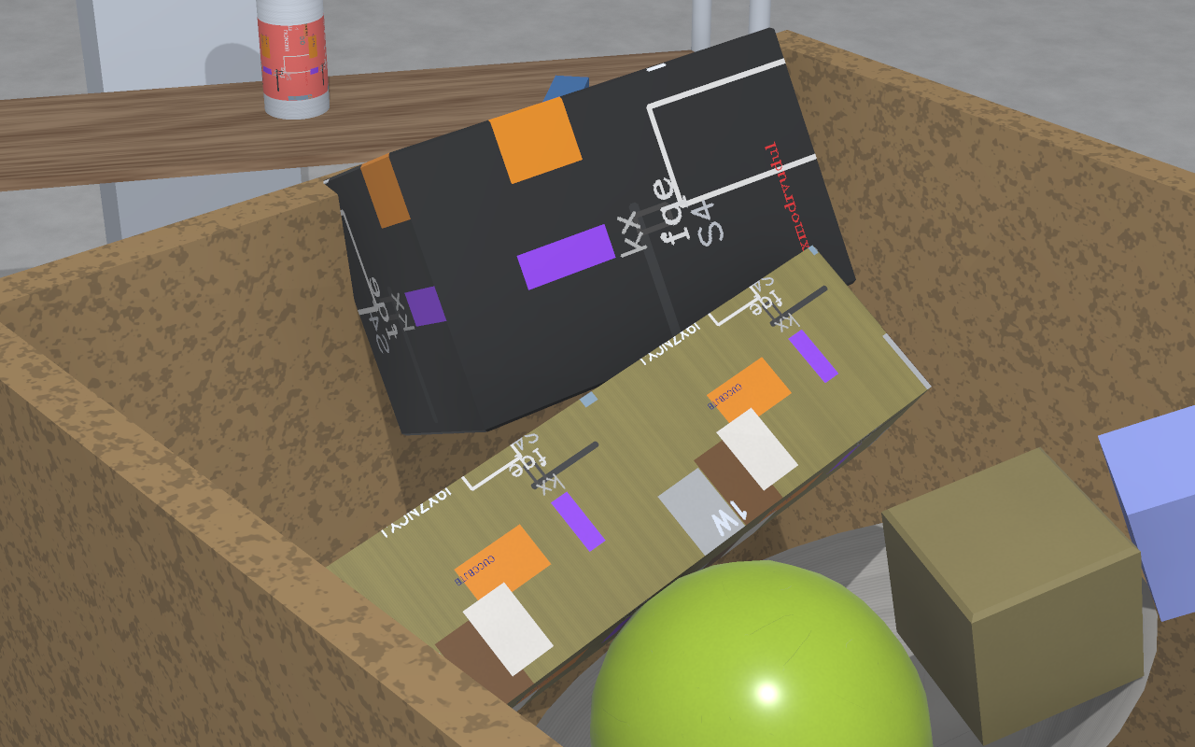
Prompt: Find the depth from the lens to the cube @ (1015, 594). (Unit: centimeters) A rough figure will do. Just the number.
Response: 44

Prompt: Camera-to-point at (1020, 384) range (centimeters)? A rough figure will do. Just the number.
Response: 60

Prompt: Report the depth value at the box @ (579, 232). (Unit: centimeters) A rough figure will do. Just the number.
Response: 51

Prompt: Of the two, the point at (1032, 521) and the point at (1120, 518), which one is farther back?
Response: point at (1120, 518)

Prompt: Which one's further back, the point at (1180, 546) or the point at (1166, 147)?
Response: point at (1166, 147)

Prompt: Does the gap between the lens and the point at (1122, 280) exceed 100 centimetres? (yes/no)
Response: no

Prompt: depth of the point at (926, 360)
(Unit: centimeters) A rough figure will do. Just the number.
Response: 63

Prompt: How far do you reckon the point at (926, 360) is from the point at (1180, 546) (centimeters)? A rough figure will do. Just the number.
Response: 16

